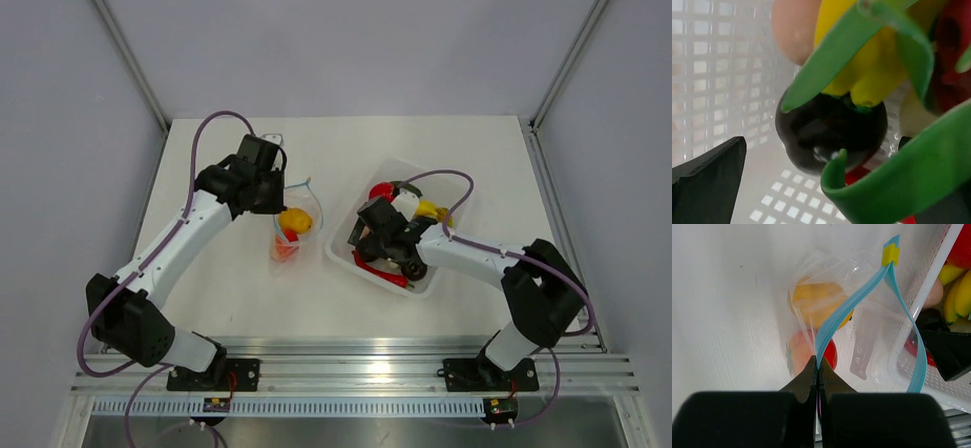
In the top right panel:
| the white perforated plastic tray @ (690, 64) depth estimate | 14.0 cm. |
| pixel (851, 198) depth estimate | 9.1 cm. |
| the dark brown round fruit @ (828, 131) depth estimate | 14.2 cm. |
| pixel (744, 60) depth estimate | 16.7 cm. |
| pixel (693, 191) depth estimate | 9.3 cm. |
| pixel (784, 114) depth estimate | 15.7 cm. |
